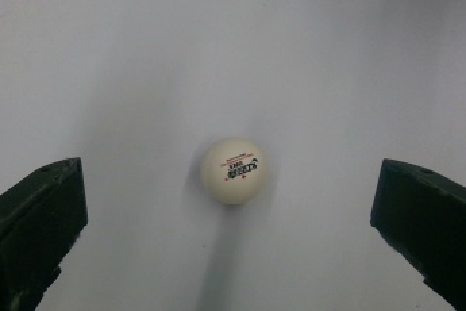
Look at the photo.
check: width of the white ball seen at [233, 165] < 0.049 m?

yes

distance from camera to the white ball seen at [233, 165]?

Its depth is about 16.2 cm.

